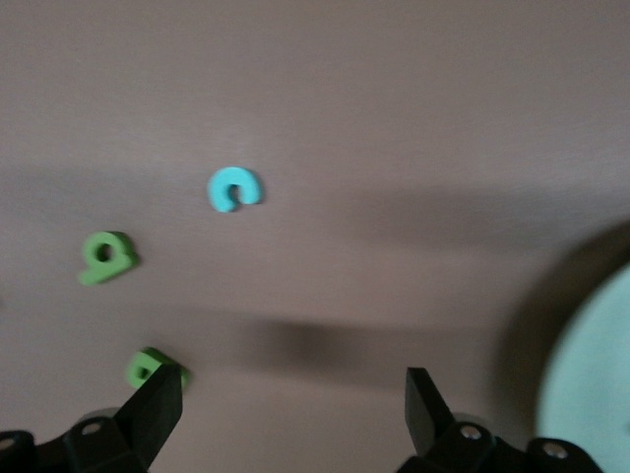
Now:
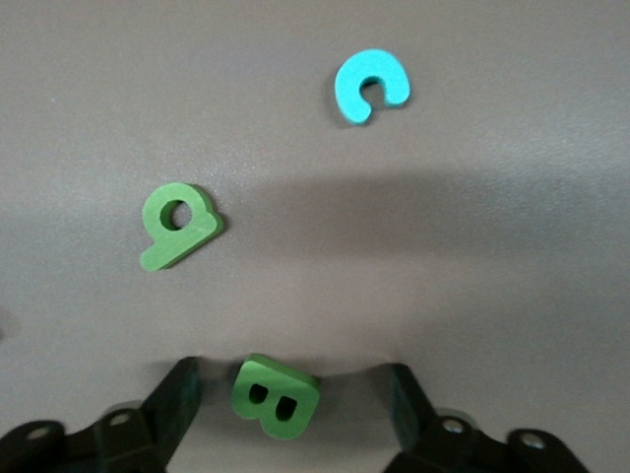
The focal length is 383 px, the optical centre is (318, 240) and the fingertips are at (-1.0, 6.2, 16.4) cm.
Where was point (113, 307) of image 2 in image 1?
[57, 303]
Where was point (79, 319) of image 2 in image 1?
[39, 308]
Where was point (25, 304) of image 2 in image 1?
[8, 292]
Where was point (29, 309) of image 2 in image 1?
[10, 296]
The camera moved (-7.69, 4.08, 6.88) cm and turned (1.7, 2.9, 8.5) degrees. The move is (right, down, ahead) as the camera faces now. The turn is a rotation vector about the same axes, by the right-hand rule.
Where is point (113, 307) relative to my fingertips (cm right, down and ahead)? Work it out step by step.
Same point in image 1: (57, 303)
Lens distortion: small
With the camera's turn undone = (57, 303) rotated by (-1.7, -2.9, -8.5) degrees = (39, 358)
Disparity in x = 39 - 113 = -74 px
Pixels from centre = 39 - 318 = -279 px
Depth = (focal length * move right - pixels from centre * move ahead) / disparity = (383 * (-7.69) - (-279) * 6.88) / (-74) = (-2945.27 - (-1919.52)) / (-74) = -1025.75 / (-74) = 13.9 cm
Right of the camera = (x - centre x) * depth / focal length = (113 - 318) * 13.9 / 383 = -7.4 cm
Down from the camera = (y - centre y) * depth / focal length = (307 - 240) * 13.9 / 383 = 2.4 cm
Offset = (right, down, depth) - fingertips = (-7.4, 2.4, 13.9) - (-1.0, 6.2, 16.4) = (-6.4, -3.8, -2.5) cm
Would closing now pinch that exact spot? no
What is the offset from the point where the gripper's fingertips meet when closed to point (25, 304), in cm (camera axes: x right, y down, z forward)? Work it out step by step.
Same point in image 1: (8, 292)
Lens distortion: small
With the camera's turn undone = (8, 292) rotated by (-1.7, -2.9, -8.5) degrees = (-15, 355)
Disparity in y = 355 - 304 = 51 px
Pixels from centre = 355 - 240 = 115 px
Depth = (focal length * move down - pixels from centre * move ahead) / disparity = (383 * 4.08 - 115 * 6.88) / 51 = (1562.64 - 791.2) / 51 = 771.44 / 51 = 15.1 cm
Right of the camera ≈ -11.7 cm
Down from the camera ≈ 2.6 cm
Offset = (right, down, depth) - fingertips = (-11.7, 2.6, 15.1) - (-1.0, 6.2, 16.4) = (-10.7, -3.6, -1.3) cm
Would closing now pinch that exact spot? no
